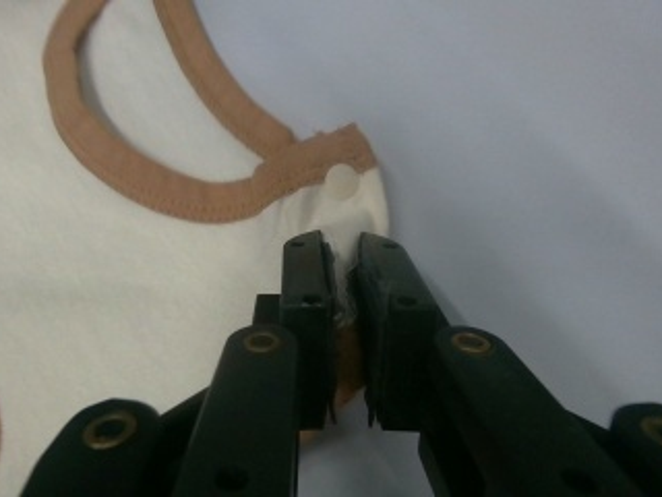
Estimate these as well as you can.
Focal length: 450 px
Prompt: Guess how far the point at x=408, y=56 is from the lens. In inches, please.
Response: ~5.5 in

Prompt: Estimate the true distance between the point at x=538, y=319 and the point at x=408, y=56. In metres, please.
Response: ~0.085 m

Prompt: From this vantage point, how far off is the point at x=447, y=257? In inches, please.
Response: ~4.6 in

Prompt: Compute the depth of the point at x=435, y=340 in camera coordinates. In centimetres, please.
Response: ~7.4 cm

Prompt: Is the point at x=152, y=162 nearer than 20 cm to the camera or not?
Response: yes

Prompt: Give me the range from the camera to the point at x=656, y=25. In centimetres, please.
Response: ~14.6 cm

